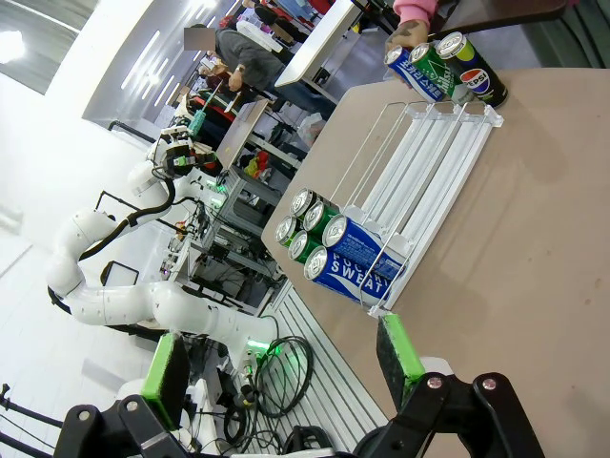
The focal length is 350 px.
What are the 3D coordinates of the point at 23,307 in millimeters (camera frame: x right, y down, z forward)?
(-2771, 698, 2544)

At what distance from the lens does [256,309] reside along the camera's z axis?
298.6 cm

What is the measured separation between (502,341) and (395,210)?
0.323m

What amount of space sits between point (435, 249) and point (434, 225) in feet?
0.125

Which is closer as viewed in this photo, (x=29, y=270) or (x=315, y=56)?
(x=315, y=56)

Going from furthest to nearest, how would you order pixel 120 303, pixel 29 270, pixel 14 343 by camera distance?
pixel 29 270 → pixel 14 343 → pixel 120 303

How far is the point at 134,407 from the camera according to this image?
0.085 m

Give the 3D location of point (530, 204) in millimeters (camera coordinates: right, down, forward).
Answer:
(294, -42, 385)

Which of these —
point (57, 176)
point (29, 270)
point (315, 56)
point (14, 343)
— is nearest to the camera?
point (315, 56)

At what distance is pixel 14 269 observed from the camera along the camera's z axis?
9.348ft

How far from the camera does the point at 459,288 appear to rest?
432mm

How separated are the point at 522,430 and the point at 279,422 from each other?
90.3 centimetres

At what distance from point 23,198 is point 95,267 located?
142.2cm

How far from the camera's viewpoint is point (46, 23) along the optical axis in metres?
2.595

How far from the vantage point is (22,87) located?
2796 mm

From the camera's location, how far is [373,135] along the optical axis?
32.18 inches

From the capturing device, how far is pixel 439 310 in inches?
17.52

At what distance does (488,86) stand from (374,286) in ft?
1.220

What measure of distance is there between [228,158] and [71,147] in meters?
2.349

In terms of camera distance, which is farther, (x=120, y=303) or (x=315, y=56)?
(x=315, y=56)

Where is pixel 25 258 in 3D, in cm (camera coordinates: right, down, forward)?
(-330.6, 25.3, 313.3)

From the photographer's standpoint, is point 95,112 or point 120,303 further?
point 95,112

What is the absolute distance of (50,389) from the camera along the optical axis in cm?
207.0
